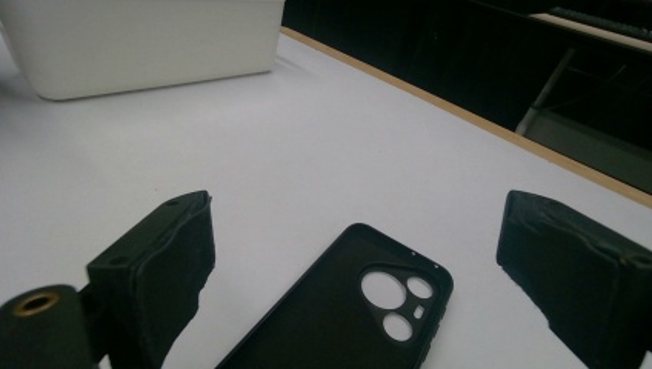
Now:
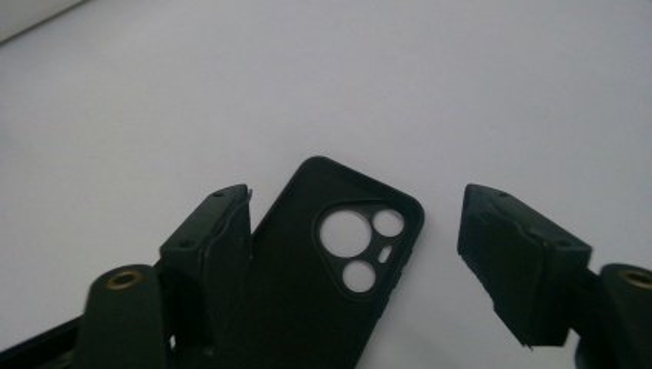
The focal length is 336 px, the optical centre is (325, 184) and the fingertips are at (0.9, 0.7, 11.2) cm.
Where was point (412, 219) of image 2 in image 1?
[442, 286]
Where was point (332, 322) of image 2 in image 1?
[377, 362]
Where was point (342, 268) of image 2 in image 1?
[382, 317]
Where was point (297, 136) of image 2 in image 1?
[340, 213]
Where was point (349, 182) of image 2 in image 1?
[386, 249]
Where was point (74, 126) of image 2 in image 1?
[142, 164]
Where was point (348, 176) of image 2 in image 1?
[386, 243]
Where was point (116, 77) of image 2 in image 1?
[186, 138]
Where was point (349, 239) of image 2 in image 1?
[387, 294]
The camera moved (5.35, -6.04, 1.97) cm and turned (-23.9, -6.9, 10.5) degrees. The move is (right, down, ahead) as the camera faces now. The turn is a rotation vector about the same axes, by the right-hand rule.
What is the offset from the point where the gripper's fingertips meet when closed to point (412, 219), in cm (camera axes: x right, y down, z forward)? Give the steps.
Match in image 1: (442, 286)
Lens distortion: small
Without the rotation = (442, 286) rotated by (23.9, 6.9, -10.5) degrees = (491, 117)
Shift in y = 117 − 219 = -102 px
Pixels from centre = 117 − 184 = -67 px
Depth = (focal length × move down − pixels from centre × move ahead) ÷ shift = (336 × (-6.04) − (-67) × 1.97) ÷ (-102) = (-2029.44 − (-131.99)) ÷ (-102) = -1897.45 ÷ (-102) = 18.6 cm
Right of the camera = (x − centre x) × depth ÷ focal length = (412 − 325) × 18.6 ÷ 336 = 4.8 cm
Down from the camera = (y − centre y) × depth ÷ focal length = (219 − 184) × 18.6 ÷ 336 = 1.9 cm
Offset = (right, down, depth) − fingertips = (4.8, 1.9, 18.6) − (0.9, 0.7, 11.2) = (3.9, 1.2, 7.4) cm
Between the fingers? no
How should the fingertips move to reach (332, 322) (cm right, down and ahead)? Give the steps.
Match in image 1: (377, 362)
Lens distortion: small
Without the rotation = (377, 362) rotated by (23.9, 6.9, -10.5) degrees = (429, 196)
Shift in y = 196 − 322 = -126 px
Pixels from centre = 196 − 184 = 12 px
Depth = (focal length × move down − pixels from centre × move ahead) ÷ shift = (336 × (-6.04) − 12 × 1.97) ÷ (-126) = (-2029.44 − 23.64) ÷ (-126) = -2053.08 ÷ (-126) = 16.3 cm
Right of the camera = (x − centre x) × depth ÷ focal length = (332 − 325) × 16.3 ÷ 336 = 0.3 cm
Down from the camera = (y − centre y) × depth ÷ focal length = (322 − 184) × 16.3 ÷ 336 = 6.7 cm
Offset = (right, down, depth) − fingertips = (0.3, 6.7, 16.3) − (0.9, 0.7, 11.2) = (-0.6, 6.0, 5.1) cm
Between the fingers? no
